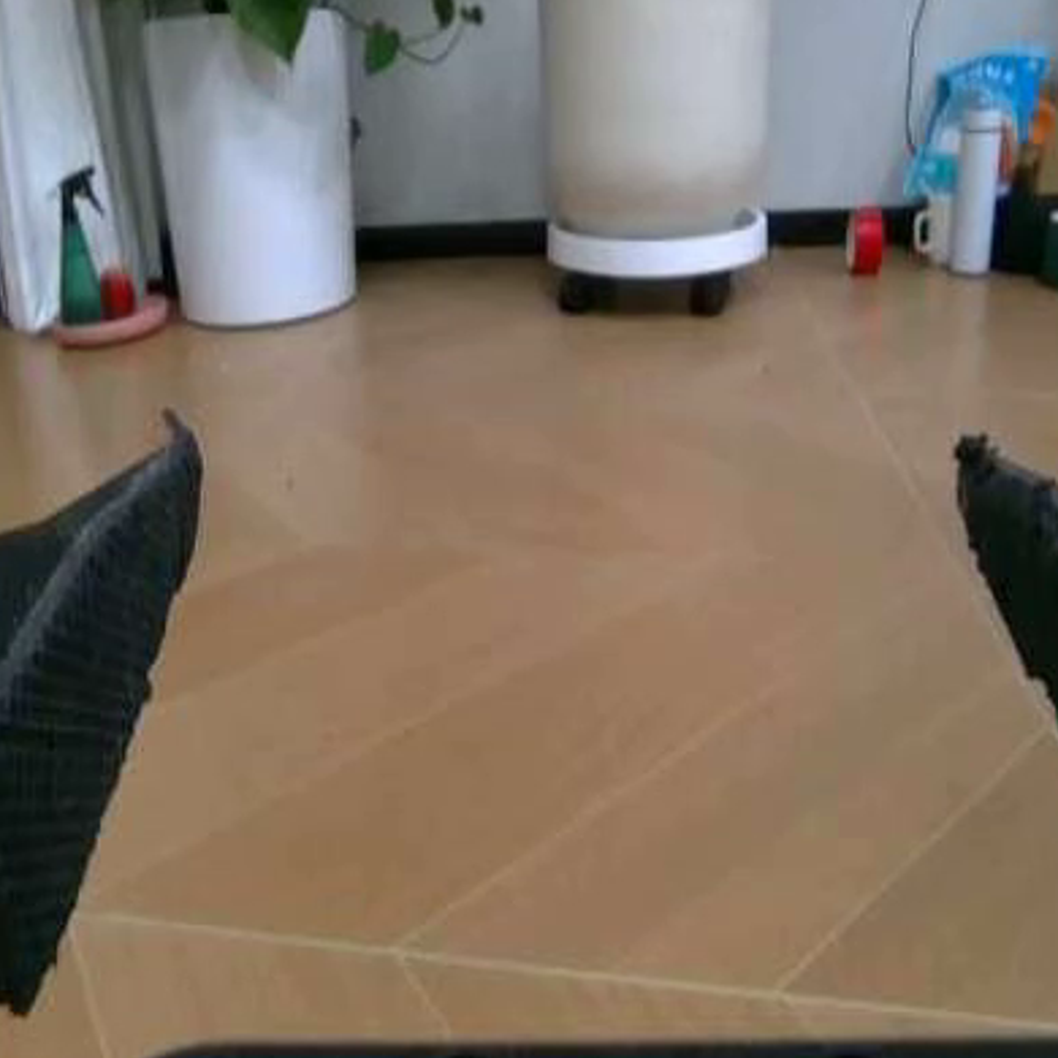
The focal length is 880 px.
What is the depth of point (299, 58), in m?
1.568
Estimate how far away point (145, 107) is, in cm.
191.7
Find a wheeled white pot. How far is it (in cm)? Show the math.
Location: (655, 66)
Opposite edges: (542, 94), (765, 99)
Span in pixels = sqrt((765 - 542)^2 + (99 - 94)^2) = 223 px
Physical span: about 37.3 cm
Distance = focal length * physical span / span in pixels = 880 * 37.3 / 223 = 147.2 cm
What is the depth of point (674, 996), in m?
0.465
